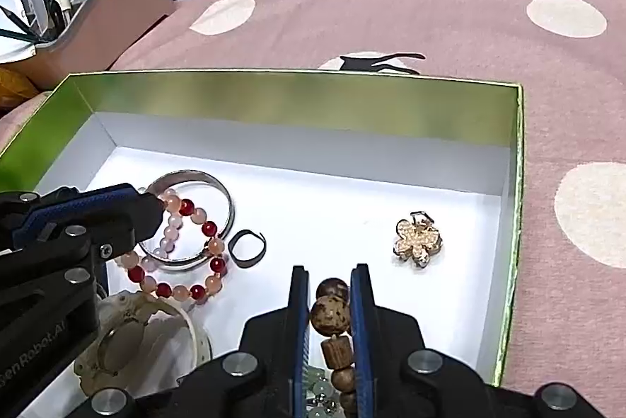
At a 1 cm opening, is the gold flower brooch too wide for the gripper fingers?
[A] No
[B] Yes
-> [B]
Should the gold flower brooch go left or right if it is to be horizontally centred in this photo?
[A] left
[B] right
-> [A]
